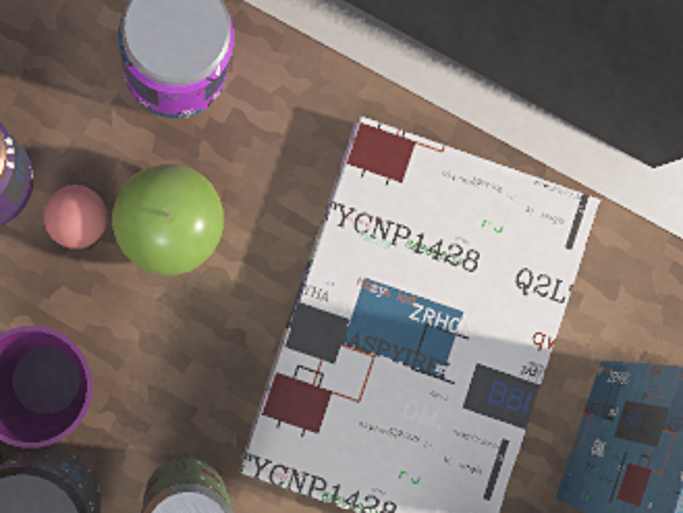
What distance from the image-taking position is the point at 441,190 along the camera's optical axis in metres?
0.753

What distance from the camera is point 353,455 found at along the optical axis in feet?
2.410

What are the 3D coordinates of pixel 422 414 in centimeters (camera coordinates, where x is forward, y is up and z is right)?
(74.2, -9.9, 5.0)

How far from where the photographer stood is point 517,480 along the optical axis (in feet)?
2.541

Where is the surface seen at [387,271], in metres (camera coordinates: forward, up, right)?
(0.745, -0.009, 0.028)

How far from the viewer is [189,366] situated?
0.748 m

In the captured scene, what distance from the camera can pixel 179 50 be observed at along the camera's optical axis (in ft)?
2.144

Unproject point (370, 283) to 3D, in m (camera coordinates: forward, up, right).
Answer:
(0.743, -0.017, 0.018)

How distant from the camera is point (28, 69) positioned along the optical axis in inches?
29.31

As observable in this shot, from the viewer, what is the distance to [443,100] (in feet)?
4.722

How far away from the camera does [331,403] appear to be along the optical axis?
734mm

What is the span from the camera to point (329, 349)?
2.415 feet
